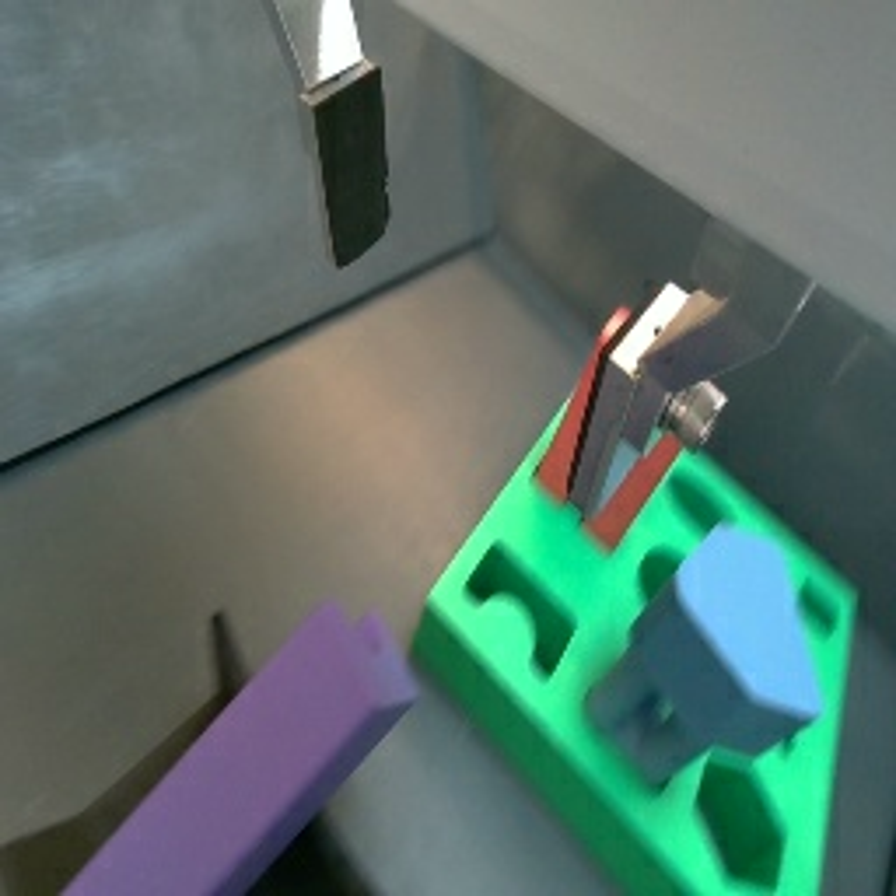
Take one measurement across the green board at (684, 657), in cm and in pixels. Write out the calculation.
Real size ≈ 24.5 cm
Endpoints: (554, 803), (793, 538)
Size in the image = √((793 - 554)² + (803 - 538)²) = 357 px
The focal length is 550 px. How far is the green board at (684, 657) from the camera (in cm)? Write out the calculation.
Depth = focal length · real size / size in the image = 550 · 24.5 / 357 = 37.7 cm
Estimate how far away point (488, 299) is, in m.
0.544
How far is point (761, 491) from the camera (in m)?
0.477
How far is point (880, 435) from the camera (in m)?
0.419
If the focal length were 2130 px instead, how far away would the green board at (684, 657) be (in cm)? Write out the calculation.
Depth = focal length · real size / size in the image = 2130 · 24.5 / 357 = 146.2 cm
